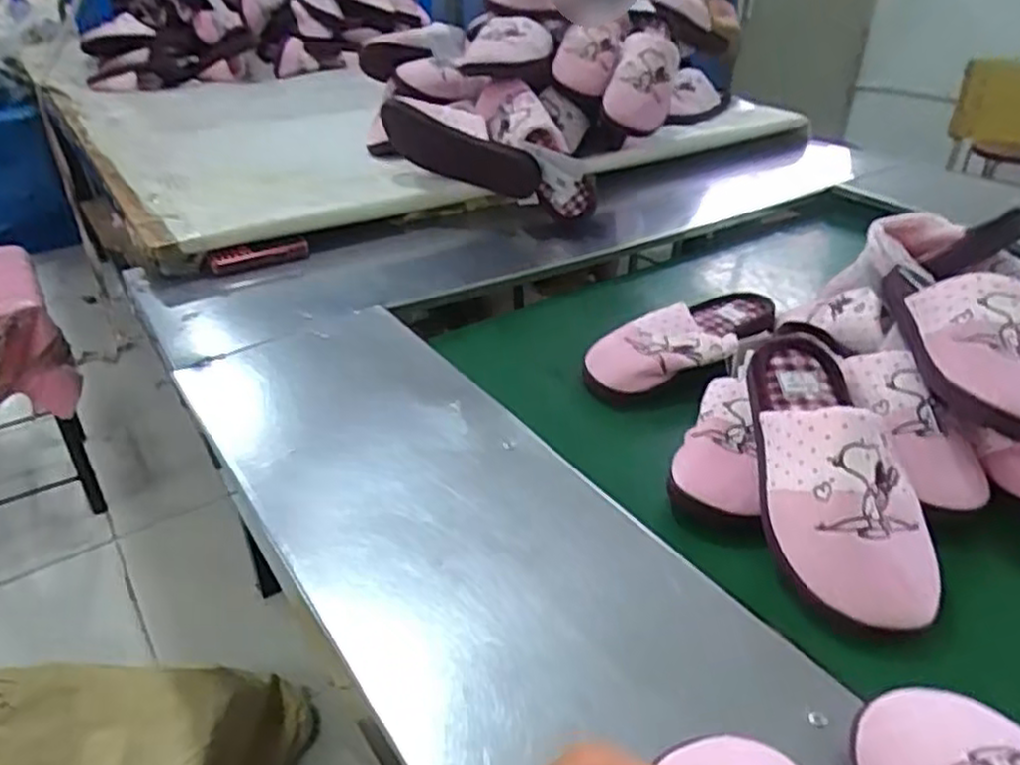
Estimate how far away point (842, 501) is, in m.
0.504
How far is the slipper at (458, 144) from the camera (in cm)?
110.9
